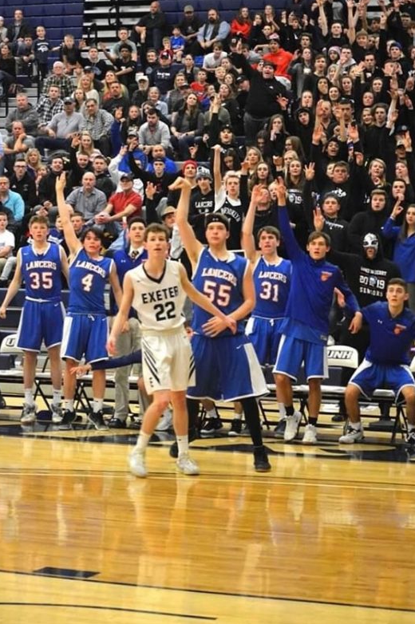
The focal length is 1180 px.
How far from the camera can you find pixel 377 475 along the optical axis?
9416mm

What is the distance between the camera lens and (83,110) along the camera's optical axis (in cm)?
1920

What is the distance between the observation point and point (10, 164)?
1886 centimetres

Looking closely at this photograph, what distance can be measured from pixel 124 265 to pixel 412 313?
9.80ft

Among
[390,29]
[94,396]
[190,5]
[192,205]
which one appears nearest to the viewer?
[94,396]

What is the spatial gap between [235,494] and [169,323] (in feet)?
4.77

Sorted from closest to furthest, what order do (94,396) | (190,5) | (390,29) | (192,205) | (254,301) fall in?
(254,301), (94,396), (192,205), (390,29), (190,5)

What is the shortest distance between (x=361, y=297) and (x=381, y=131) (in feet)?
12.2

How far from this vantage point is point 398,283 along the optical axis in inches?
440

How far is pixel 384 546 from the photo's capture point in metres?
6.86

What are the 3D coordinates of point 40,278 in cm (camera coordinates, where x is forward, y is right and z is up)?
(1225, -174, 35)

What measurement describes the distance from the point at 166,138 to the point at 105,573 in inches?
487

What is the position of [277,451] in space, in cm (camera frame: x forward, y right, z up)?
(1062, 63, -126)

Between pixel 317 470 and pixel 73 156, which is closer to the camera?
pixel 317 470

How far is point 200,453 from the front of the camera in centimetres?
1033

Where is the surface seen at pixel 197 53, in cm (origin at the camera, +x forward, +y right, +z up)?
(2194, -19, 483)

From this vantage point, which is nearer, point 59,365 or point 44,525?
point 44,525

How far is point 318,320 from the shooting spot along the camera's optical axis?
11240 mm

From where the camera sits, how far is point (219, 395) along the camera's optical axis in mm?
9529

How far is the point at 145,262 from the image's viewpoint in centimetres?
918

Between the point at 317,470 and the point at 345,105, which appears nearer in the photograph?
the point at 317,470

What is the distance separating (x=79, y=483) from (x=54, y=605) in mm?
3288

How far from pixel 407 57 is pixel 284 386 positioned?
8.94 meters
